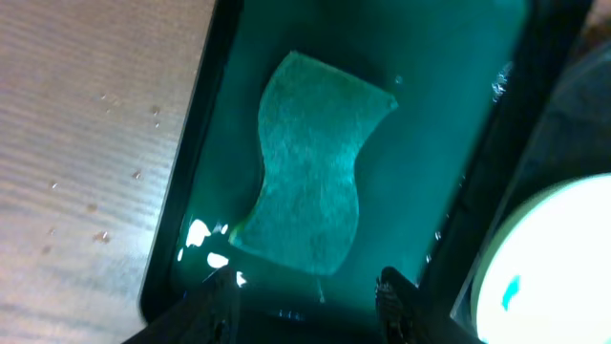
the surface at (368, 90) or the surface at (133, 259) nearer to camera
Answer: That would be the surface at (368, 90).
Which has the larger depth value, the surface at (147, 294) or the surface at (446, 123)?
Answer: It's the surface at (446, 123).
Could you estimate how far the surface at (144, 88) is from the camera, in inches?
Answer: It's about 7.0 inches away.
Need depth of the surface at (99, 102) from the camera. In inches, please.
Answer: About 6.9 inches from the camera.
